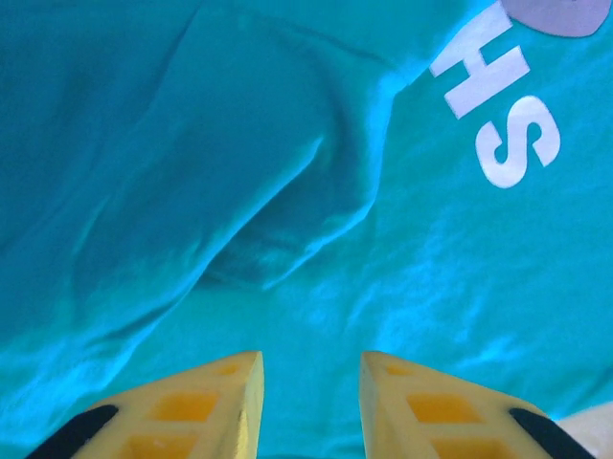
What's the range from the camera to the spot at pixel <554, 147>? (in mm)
The depth is 141 mm.
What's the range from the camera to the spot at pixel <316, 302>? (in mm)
The depth is 140 mm.
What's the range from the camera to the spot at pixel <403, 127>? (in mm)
The depth is 133 mm.
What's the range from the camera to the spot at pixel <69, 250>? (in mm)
The depth is 105 mm.
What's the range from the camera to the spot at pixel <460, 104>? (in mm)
The depth is 134 mm.
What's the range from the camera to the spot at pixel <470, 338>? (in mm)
The depth is 152 mm.
